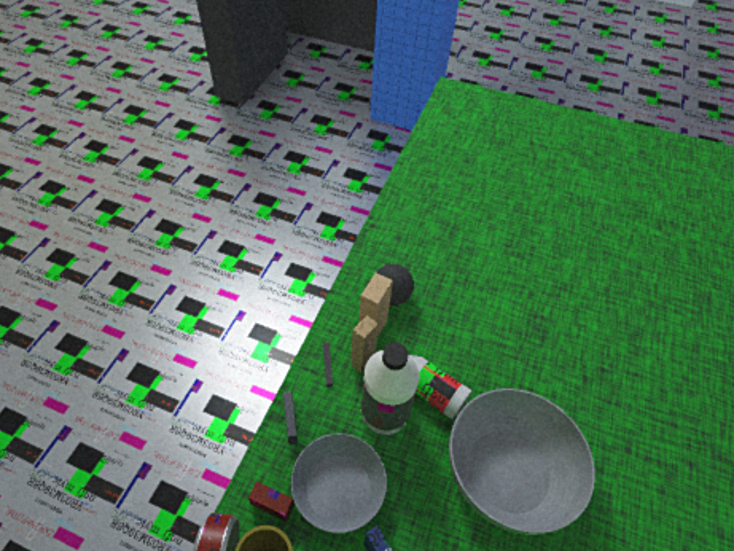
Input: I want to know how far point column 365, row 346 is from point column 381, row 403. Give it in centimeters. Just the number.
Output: 10
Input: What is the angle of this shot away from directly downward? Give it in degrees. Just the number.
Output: 36
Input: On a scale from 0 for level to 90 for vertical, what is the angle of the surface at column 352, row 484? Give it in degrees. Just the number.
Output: 0
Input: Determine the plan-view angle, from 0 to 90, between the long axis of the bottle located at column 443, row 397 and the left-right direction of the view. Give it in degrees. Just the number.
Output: 37
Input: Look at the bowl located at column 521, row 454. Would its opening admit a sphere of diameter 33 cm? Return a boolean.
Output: False
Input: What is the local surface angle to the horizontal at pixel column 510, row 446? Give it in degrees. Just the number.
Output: 0
